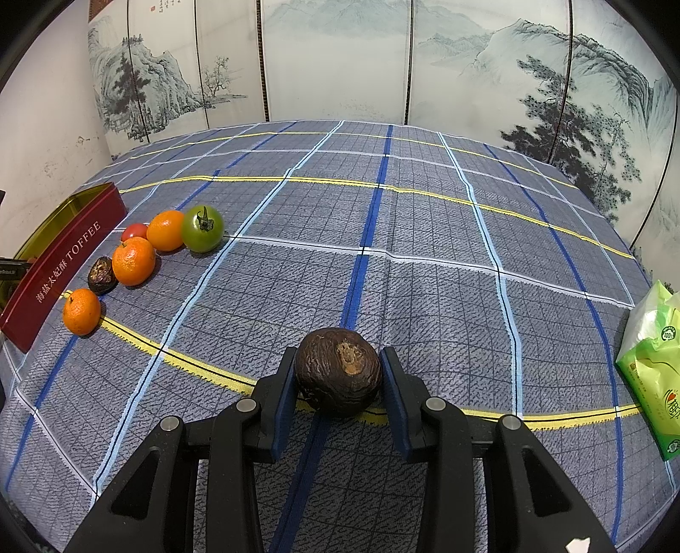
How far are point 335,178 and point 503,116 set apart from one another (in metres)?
0.694

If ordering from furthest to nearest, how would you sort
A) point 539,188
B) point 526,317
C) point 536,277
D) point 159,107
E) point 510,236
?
point 159,107
point 539,188
point 510,236
point 536,277
point 526,317

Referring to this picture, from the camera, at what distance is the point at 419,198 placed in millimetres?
237

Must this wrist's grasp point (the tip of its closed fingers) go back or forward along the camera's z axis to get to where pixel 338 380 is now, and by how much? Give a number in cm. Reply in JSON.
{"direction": "back", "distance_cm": 3.5}

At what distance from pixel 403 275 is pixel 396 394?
9.6cm

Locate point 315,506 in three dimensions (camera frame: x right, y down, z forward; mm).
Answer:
(-9, 88, 78)

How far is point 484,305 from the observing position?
148mm

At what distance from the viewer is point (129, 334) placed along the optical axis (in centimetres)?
13.3

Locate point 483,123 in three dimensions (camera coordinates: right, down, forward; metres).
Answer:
(0.447, -0.507, 0.590)

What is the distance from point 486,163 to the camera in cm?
33.6

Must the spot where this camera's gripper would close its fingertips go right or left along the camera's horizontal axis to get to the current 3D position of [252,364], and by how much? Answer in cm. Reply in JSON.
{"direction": "left", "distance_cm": 4.5}

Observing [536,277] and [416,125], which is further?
[416,125]

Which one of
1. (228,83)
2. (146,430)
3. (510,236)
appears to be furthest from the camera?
(228,83)

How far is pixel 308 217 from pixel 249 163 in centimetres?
17.5

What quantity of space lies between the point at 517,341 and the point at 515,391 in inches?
1.32

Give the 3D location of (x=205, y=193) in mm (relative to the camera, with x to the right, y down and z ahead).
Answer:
(-152, -110, 259)

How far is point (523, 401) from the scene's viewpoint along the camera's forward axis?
0.104 meters

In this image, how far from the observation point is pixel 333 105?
0.717 m

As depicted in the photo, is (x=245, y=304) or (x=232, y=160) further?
(x=232, y=160)

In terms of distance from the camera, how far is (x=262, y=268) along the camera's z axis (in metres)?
0.173

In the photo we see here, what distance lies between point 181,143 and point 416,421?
0.702 metres

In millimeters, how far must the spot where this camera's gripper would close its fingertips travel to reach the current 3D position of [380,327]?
29

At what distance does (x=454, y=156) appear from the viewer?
343mm

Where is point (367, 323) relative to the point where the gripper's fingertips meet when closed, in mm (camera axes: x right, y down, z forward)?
(15, -18, 12)

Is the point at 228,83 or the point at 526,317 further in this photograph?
the point at 228,83

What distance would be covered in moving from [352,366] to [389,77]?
0.871 meters

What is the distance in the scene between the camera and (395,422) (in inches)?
3.07
